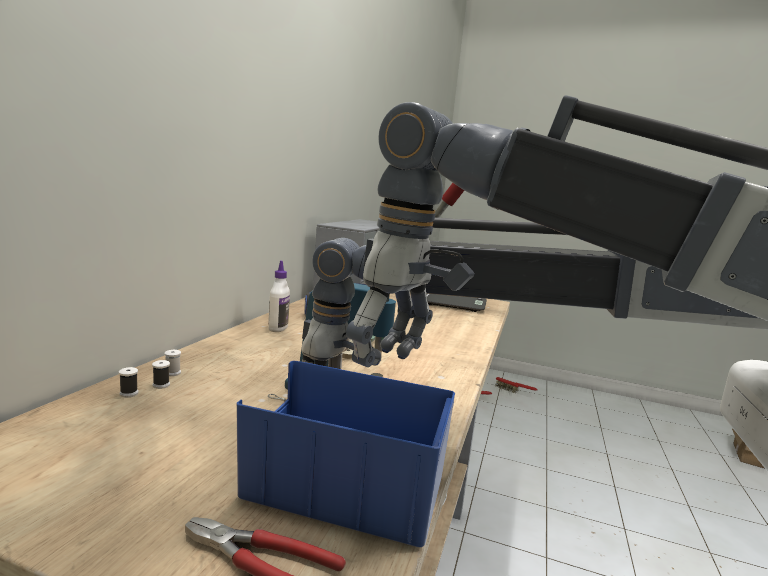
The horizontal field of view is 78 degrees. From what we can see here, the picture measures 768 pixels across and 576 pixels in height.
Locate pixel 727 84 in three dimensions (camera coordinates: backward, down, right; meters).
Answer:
(-2.753, -1.182, 1.995)

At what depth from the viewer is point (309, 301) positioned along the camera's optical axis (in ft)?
2.780

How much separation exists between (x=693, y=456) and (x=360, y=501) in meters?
2.688

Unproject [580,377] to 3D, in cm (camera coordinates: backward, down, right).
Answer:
(-329.8, 62.2, 136.7)

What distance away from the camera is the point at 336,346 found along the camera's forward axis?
2.421 feet

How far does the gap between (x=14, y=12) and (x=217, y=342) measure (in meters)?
0.665

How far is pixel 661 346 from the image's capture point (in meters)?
3.111

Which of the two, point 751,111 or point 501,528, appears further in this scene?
point 751,111

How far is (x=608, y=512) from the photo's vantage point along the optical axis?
1996 mm

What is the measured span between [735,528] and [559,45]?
2.751 meters

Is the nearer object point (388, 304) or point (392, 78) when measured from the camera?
point (388, 304)

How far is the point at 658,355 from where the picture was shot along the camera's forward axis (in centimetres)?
312.6

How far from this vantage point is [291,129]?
4.334 ft

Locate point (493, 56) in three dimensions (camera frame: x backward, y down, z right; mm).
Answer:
(-3126, -1526, 722)

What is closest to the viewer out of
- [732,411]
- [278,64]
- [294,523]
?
[294,523]

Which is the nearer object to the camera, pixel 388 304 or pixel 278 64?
pixel 388 304

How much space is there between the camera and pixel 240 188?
1.144 meters

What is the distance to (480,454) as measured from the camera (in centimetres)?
234.5

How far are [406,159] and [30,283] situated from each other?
1.992 feet

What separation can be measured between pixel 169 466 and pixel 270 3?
105.8cm

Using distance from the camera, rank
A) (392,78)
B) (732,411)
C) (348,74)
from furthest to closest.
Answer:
(392,78), (348,74), (732,411)

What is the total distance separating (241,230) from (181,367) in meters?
0.394

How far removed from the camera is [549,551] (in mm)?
1744
